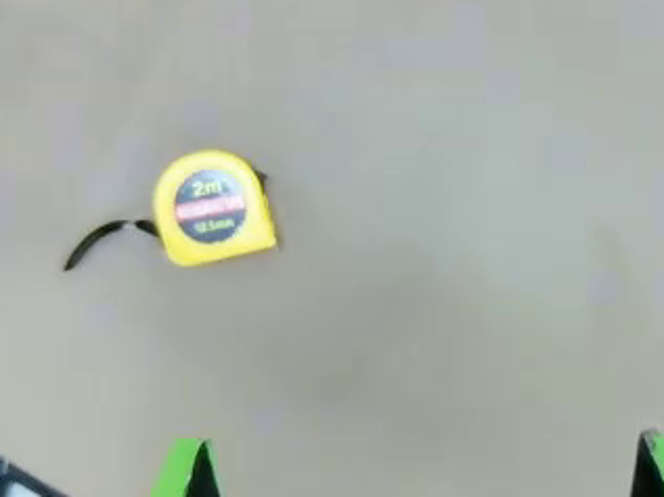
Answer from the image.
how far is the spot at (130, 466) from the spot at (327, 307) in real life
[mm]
roughly 154 mm
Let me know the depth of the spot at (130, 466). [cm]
The depth is 43 cm.
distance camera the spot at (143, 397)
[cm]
Close to 43 cm.
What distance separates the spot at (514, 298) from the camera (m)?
Looks like 0.41 m.
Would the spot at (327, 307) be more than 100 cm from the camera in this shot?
Nope
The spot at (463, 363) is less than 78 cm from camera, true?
Yep
